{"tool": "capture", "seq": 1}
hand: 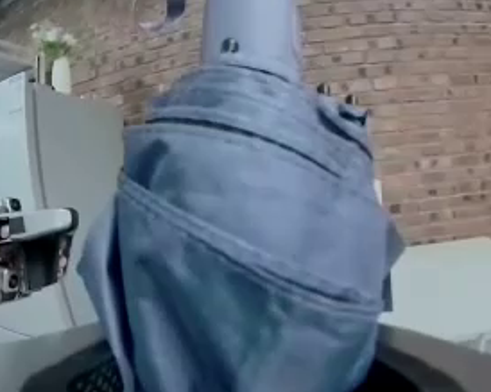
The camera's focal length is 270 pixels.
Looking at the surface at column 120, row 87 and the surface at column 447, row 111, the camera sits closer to the surface at column 447, row 111.
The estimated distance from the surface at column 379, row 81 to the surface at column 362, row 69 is 3.4 inches.
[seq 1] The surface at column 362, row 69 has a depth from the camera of 40.5 inches.
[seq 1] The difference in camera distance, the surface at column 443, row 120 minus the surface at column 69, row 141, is 6.5 inches.
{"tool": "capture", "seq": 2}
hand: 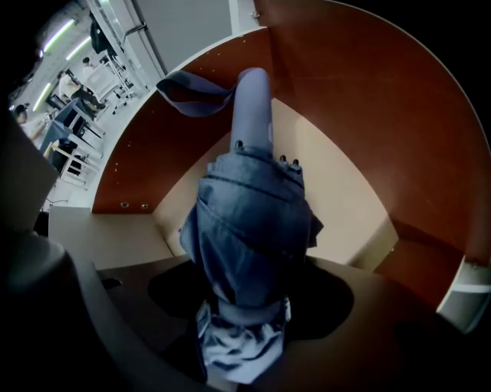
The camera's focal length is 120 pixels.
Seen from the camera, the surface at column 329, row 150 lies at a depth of 8.8 inches.
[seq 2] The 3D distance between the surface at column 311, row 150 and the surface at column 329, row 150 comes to 1.7 inches.
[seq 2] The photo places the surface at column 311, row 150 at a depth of 9.3 inches.
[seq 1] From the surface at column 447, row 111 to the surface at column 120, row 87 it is 60.4 inches.
